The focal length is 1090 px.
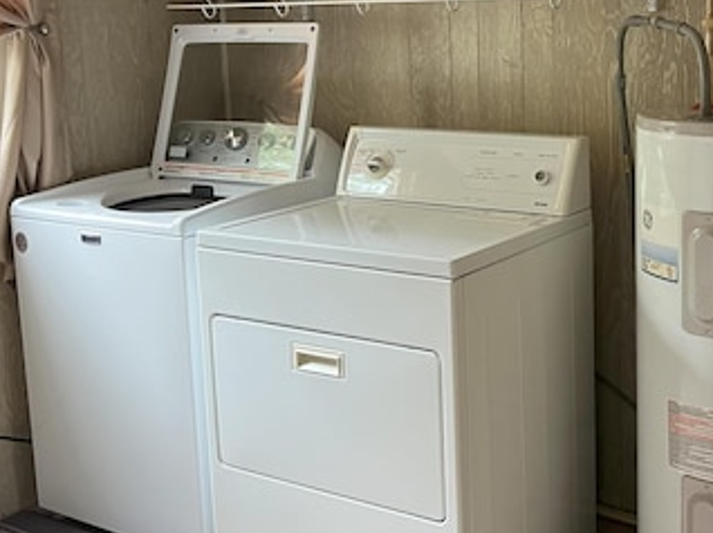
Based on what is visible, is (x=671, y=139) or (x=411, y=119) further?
(x=411, y=119)

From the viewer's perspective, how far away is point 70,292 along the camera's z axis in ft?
9.05

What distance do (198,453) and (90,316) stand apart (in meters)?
0.43

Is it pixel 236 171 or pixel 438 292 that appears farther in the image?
pixel 236 171

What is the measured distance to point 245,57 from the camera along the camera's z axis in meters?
3.22

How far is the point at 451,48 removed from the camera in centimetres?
277

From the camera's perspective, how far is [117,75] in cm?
311

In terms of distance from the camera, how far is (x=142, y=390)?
8.80 ft

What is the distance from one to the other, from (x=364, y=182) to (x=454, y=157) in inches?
10.8

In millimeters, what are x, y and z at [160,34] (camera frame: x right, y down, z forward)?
(-565, -676, 3207)

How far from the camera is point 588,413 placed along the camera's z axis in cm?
255

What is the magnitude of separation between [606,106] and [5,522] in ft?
6.23

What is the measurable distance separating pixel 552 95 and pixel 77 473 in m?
1.53

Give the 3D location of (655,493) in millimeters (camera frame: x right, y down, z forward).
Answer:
(593, 452, 2131)

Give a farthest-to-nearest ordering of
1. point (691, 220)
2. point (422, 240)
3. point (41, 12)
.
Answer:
point (41, 12) → point (422, 240) → point (691, 220)

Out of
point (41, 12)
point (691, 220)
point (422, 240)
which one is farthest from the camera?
point (41, 12)

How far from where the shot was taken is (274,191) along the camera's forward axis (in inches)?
107

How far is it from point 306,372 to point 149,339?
19.6 inches

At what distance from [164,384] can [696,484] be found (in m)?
1.24

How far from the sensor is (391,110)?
2.94 metres

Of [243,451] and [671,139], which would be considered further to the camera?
[243,451]

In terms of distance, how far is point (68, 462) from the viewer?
292cm

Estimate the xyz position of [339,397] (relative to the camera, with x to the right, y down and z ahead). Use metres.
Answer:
(-0.03, 0.26, 2.25)
